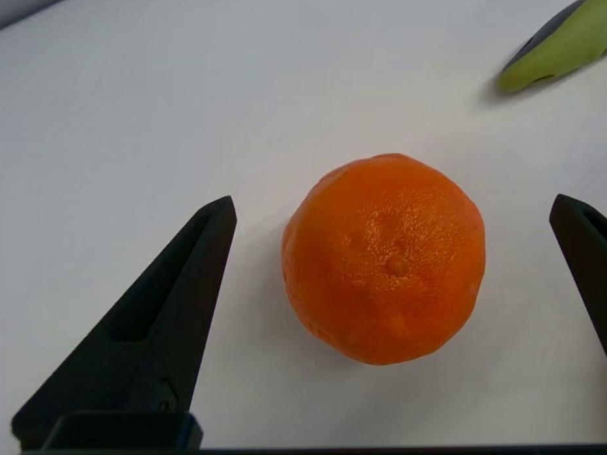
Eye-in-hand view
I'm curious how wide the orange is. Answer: 0.065 metres or so.
